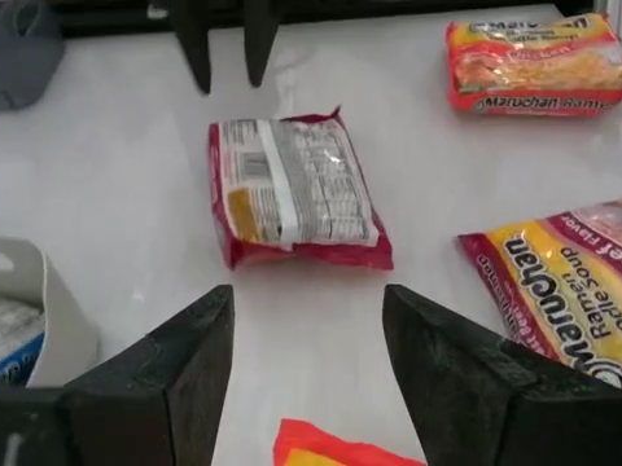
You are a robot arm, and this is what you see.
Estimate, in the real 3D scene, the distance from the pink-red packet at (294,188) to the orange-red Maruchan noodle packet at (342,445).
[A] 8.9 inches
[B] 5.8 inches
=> B
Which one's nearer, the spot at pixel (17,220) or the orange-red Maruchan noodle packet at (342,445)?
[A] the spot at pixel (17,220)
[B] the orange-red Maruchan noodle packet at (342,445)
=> B
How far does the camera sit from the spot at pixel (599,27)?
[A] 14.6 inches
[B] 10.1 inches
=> A
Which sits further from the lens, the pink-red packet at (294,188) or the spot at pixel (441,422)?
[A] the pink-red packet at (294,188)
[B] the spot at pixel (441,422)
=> A
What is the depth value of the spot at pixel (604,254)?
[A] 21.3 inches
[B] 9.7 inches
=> B
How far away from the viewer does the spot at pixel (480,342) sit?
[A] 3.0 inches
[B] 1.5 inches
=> A
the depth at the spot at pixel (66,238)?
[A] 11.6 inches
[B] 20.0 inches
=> A
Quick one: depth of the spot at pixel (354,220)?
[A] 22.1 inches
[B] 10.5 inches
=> B
